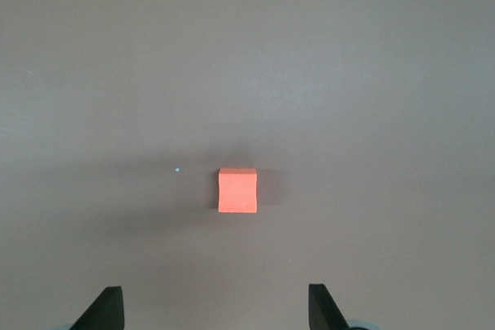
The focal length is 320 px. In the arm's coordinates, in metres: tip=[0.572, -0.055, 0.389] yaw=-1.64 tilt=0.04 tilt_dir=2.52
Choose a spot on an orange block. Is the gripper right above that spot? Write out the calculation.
Orange block: at (237, 182)
Going straight down, the gripper lands at: (232, 182)
Gap right in the image ≈ 0.008 m
Gap up in the image ≈ 0.000 m
Image right, in the arm's axes = (cos(yaw), sin(yaw)) = (cos(-1.64), sin(-1.64)) = (-0.069, -0.998)
Image up, in the arm's axes = (-sin(yaw), cos(yaw)) = (0.998, -0.069)
Move = gap right * image right + gap up * image up = 0.008 * (-0.069, -0.998) + 0.000 * (0.998, -0.069) = (-0.001, -0.008) m
Goal = tip + move = (0.572, -0.055) + (-0.001, -0.008) = (0.571, -0.063) m
Distance to move = sqrt((-0.001)^2 + (-0.008)^2) = 0.008 m
Lined up (within 0.02 m)? 0.008 < 0.02, so yes
